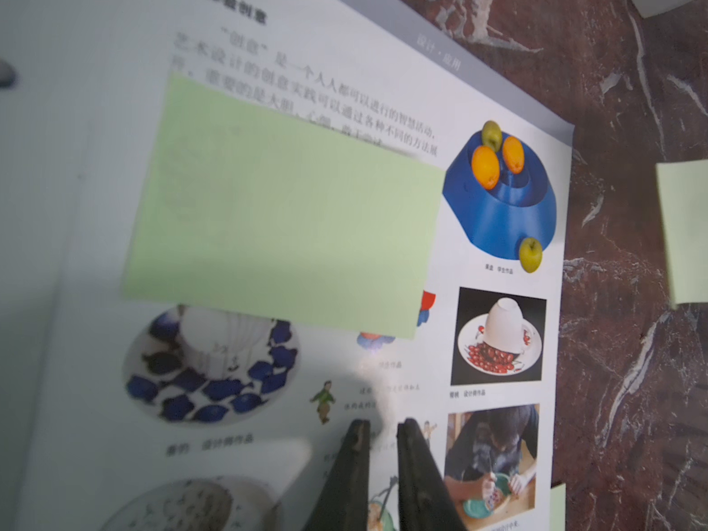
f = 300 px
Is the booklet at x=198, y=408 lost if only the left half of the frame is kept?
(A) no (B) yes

(A) no

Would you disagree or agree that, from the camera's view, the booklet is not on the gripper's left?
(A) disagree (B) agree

(A) disagree

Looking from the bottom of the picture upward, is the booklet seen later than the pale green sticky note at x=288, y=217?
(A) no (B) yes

(A) no

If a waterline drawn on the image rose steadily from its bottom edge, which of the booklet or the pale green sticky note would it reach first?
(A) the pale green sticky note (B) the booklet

(B) the booklet

